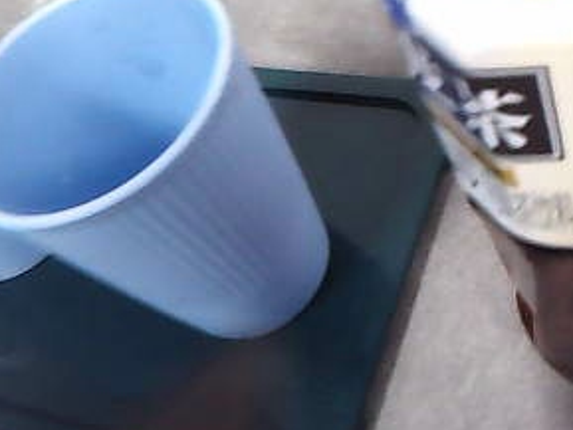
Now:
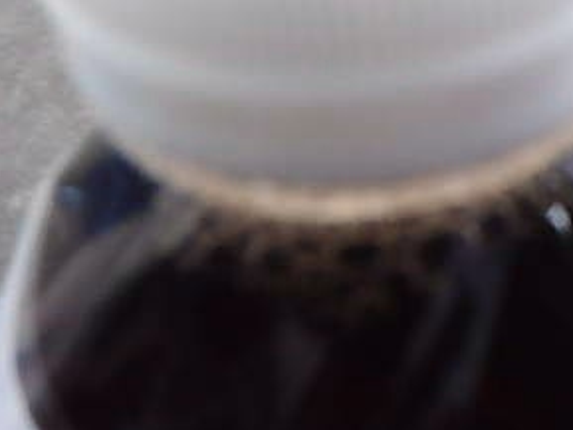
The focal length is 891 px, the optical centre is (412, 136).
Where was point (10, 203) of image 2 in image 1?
out of view
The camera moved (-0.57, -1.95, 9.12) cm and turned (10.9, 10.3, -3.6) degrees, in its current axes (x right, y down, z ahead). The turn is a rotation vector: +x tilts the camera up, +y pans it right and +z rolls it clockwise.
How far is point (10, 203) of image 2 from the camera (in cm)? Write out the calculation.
Match in image 1: out of view, so can't triangulate
Depth by eye ≈ 30.4 cm
